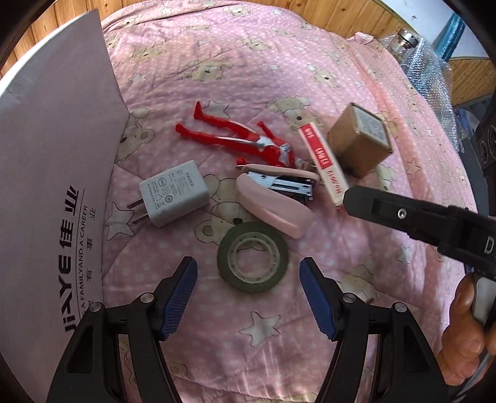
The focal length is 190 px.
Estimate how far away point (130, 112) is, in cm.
14.8
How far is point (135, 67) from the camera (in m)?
0.173
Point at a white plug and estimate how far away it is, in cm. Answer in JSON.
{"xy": [173, 193], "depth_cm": 11.4}
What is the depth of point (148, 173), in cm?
13.3
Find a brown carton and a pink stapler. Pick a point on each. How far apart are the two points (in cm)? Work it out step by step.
Brown carton: pixel (357, 139), depth ~ 13.0 cm
Pink stapler: pixel (276, 195), depth ~ 12.3 cm
Difference across the image ~ 8.6 cm
Depth difference = 13.0 - 12.3 = 0.7 cm
Distance = sqrt(difference across the image**2 + depth difference**2) = sqrt(8.6**2 + 0.7**2) = 8.6 cm
